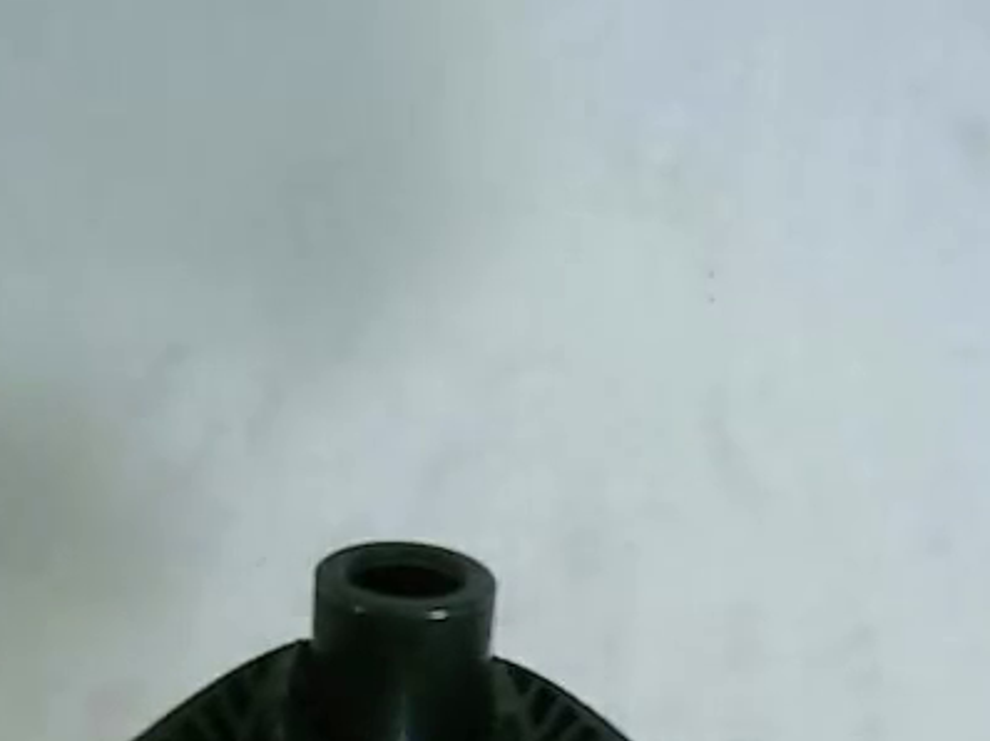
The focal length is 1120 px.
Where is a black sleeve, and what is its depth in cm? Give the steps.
Position in the image: (401, 724)
Edges: (292, 721), (493, 736)
Apparent span = sqrt((493 - 292)**2 + (736 - 721)**2) = 202 px
Actual span ~ 2.2 cm
Distance from the camera = focal length * actual span / apparent span = 1120 * 2.2 / 202 = 12.2 cm
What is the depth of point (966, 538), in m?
0.185
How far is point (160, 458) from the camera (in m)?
0.177
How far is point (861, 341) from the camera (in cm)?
17.6
